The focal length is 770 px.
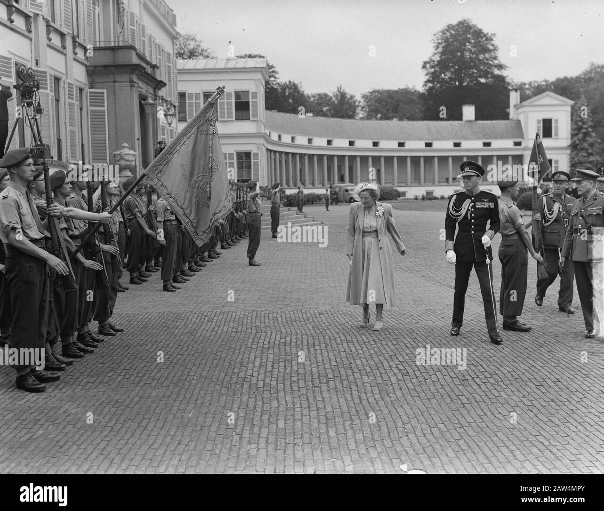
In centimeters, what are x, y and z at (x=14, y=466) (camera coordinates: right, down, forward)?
(-183, 134, 488)

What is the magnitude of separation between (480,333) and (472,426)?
3.80 metres

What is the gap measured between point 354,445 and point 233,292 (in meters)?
8.22

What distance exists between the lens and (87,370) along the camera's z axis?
7557 mm

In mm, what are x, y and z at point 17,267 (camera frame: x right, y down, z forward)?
(-2503, 102, 6747)

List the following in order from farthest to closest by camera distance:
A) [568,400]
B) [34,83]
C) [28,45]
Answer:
1. [28,45]
2. [34,83]
3. [568,400]

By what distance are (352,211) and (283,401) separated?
408 centimetres

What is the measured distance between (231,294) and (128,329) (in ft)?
10.4

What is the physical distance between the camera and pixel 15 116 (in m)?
16.8

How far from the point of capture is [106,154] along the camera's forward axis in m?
24.2

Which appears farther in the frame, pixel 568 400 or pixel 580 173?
pixel 580 173

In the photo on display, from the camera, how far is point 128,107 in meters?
24.4

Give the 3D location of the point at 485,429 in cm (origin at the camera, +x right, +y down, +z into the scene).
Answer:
(134, 127, 559)

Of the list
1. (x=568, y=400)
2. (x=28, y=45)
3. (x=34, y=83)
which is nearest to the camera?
(x=568, y=400)

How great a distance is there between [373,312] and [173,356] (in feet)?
12.0

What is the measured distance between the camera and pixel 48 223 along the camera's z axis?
287 inches

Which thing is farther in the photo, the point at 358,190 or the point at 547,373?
the point at 358,190

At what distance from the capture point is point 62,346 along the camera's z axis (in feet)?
26.4

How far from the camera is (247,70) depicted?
48148 mm

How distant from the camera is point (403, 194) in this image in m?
75.4

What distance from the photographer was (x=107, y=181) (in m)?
10.6

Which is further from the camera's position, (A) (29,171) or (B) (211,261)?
(B) (211,261)

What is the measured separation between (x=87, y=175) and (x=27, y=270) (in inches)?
212
